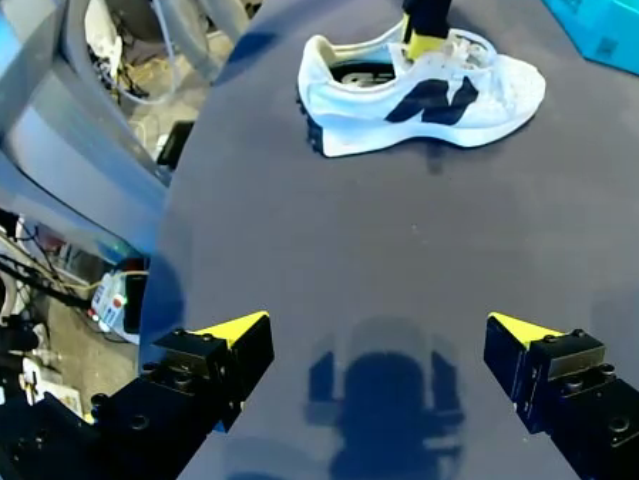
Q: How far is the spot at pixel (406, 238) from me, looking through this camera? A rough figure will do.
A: 28 centimetres
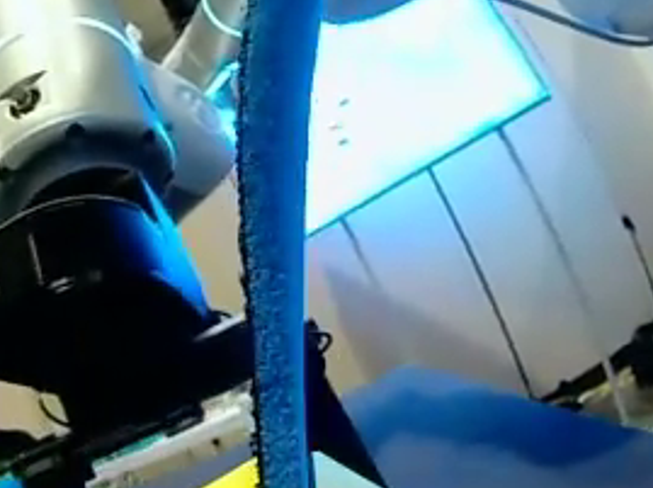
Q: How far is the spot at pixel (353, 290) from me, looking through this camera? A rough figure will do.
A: 224 centimetres
